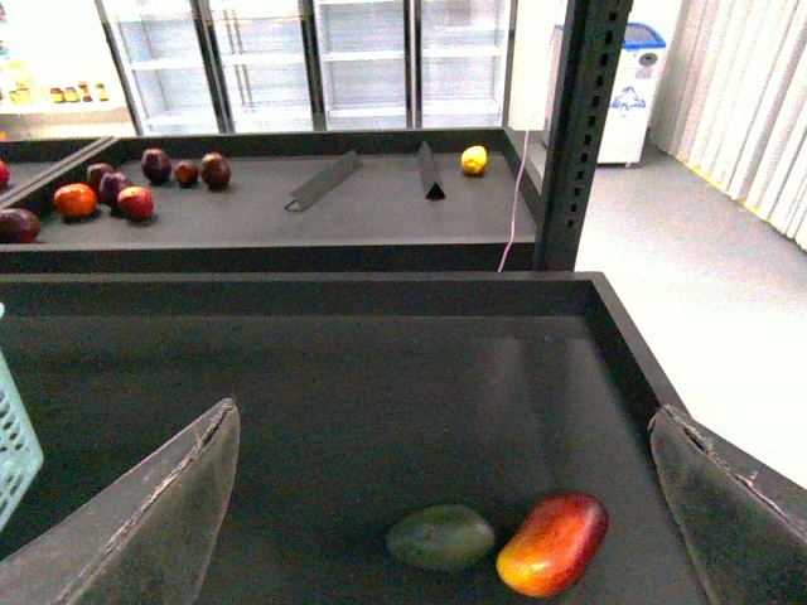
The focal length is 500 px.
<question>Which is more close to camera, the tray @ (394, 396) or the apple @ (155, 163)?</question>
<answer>Closer: the tray</answer>
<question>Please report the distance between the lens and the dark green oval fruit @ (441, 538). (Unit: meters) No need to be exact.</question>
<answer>Maybe 0.45 m.</answer>
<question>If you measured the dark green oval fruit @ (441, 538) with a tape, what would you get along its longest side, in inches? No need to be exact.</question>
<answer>Somewhere around 4 in.</answer>
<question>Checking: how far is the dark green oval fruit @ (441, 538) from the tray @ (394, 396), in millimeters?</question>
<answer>It comes to 237 mm.</answer>
